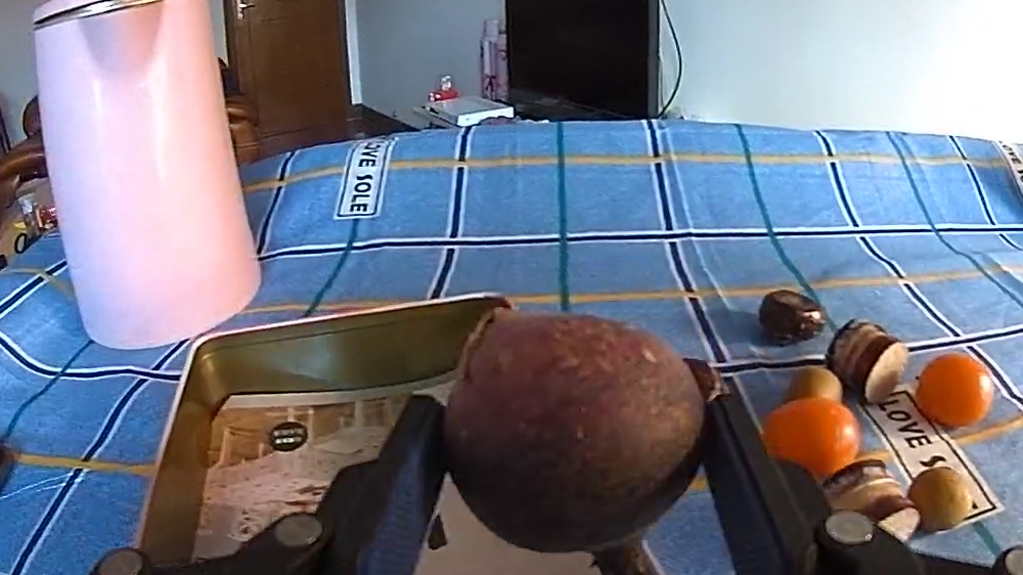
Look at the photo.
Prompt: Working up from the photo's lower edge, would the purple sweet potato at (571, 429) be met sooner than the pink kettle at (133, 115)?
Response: yes

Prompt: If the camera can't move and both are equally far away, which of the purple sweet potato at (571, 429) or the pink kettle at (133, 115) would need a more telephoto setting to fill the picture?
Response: the purple sweet potato

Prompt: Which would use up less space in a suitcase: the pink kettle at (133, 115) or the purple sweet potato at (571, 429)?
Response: the purple sweet potato

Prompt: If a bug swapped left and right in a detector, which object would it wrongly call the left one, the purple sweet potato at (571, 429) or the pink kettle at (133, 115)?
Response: the purple sweet potato

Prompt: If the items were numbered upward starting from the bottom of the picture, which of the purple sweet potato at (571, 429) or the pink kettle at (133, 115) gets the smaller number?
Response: the purple sweet potato

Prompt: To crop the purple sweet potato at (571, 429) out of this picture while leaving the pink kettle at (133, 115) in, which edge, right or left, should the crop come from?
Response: right

